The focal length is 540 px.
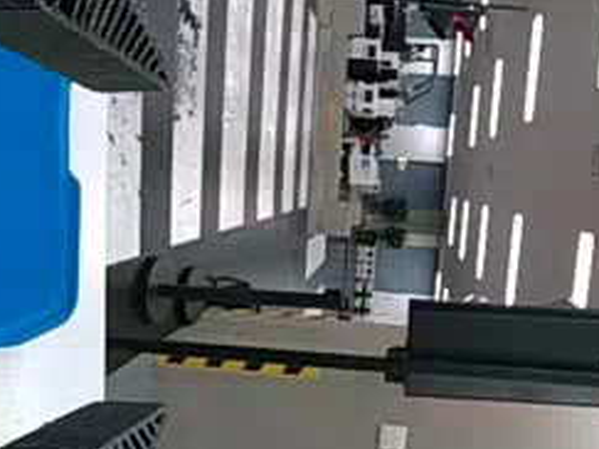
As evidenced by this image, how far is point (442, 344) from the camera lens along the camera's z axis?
5.557 feet

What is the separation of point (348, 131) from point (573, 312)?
8354 millimetres

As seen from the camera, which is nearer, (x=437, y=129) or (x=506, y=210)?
(x=506, y=210)

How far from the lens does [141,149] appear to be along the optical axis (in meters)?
2.393

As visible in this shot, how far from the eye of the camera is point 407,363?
166.4 centimetres

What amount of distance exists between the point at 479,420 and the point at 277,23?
3540 millimetres

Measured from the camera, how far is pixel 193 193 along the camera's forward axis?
3.013 metres

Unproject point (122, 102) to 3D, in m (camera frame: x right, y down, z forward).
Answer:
(-0.682, -0.475, 2.201)

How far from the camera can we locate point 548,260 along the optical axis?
5.035m

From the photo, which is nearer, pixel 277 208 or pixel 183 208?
pixel 183 208

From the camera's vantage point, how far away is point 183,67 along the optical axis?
274.0 centimetres

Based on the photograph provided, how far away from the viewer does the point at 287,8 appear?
486.8cm

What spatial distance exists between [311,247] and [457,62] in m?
6.252

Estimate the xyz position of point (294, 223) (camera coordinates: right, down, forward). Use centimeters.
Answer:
(-3.4, -0.9, 609.0)

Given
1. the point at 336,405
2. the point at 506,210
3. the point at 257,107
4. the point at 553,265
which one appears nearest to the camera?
the point at 336,405

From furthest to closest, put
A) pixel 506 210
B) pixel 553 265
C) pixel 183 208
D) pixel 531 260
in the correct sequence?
pixel 506 210, pixel 531 260, pixel 553 265, pixel 183 208

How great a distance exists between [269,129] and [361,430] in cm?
281.8

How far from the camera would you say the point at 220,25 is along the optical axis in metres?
3.209

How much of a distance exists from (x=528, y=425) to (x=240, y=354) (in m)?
1.466

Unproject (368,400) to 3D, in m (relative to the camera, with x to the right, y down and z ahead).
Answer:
(0.329, 0.833, 2.462)

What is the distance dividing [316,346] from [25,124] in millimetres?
2362

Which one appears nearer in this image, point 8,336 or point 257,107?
point 8,336

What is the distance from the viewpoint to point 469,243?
30.906 ft
